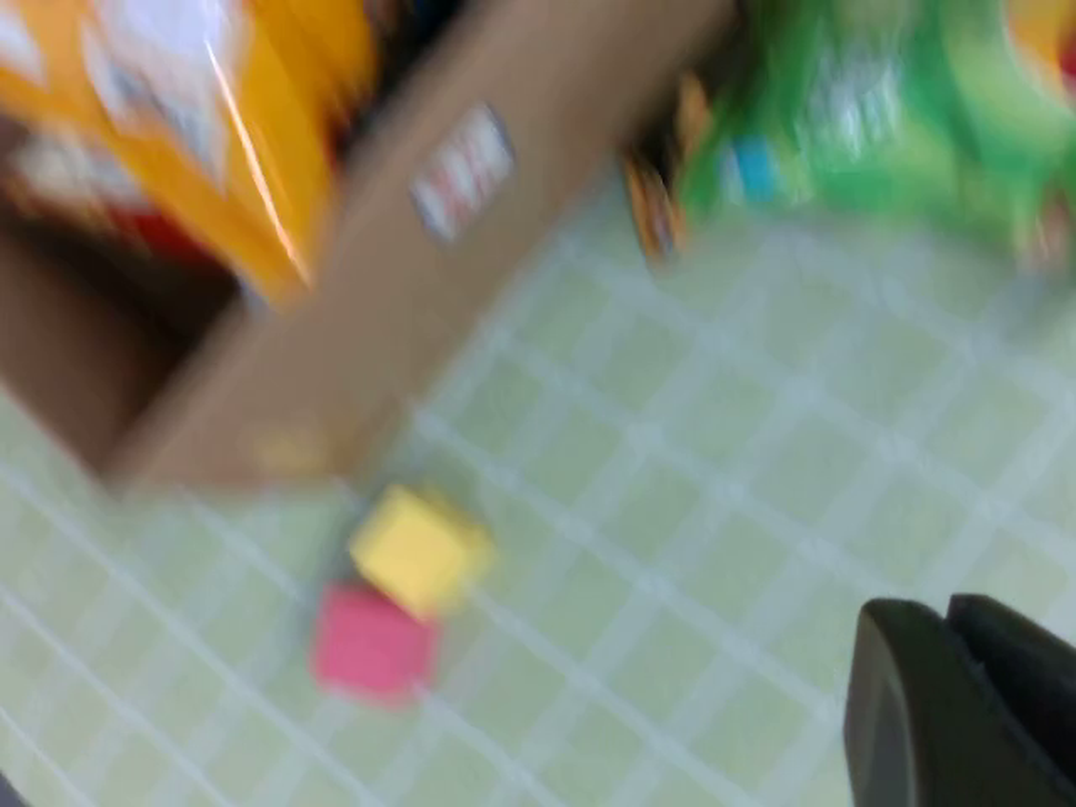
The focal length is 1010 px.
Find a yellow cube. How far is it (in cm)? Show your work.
Pixel: (421, 550)
Edge pixels: (387, 595), (453, 507)
Size in pixels = √((453 - 387)² + (595 - 507)²) = 110 px
Real size ≈ 4.4 cm
Depth = focal length × real size / size in pixels = 1010 × 4.4 / 110 = 40.4 cm
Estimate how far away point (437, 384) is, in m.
0.431
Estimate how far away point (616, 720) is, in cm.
39.5
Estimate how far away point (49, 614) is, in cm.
48.0
